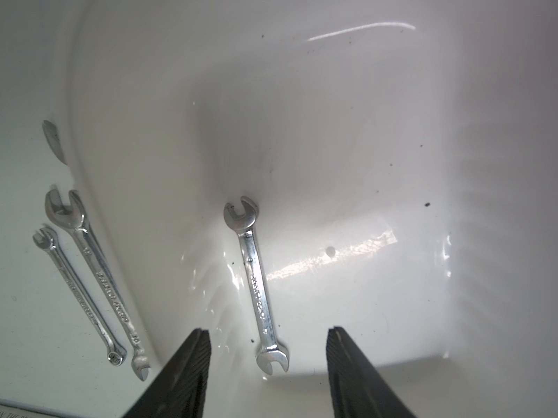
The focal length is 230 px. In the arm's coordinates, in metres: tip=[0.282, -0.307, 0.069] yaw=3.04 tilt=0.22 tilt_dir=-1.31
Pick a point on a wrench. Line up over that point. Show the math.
Wrench: pixel (255, 278)
Going straight down, the gripper lands at: (277, 266)
Gap right in the image ≈ -0.015 m
Gap up in the image ≈ -0.009 m
Image right, in the arm's axes = (cos(yaw), sin(yaw)) = (cos(3.04), sin(3.04)) = (-0.995, 0.101)
Image up, in the arm's axes = (-sin(yaw), cos(yaw)) = (-0.101, -0.995)
Move = gap right × image right + gap up × image up = -0.015 × (-0.995, 0.101) + (-0.009) × (-0.101, -0.995) = (0.016, 0.007) m
New position = tip + move = (0.282, -0.307) + (0.016, 0.007) = (0.298, -0.300) m
Length of the move = √(0.016² + 0.007²) = 0.017 m
Lined up to begin with (within 0.02 m)? 0.017 < 0.02, so yes
